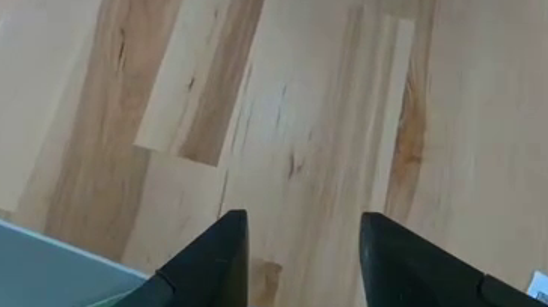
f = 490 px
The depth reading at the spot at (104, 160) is 9.6 inches.
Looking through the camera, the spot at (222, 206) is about 9.6 inches away.
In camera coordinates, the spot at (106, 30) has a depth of 10.5 inches.
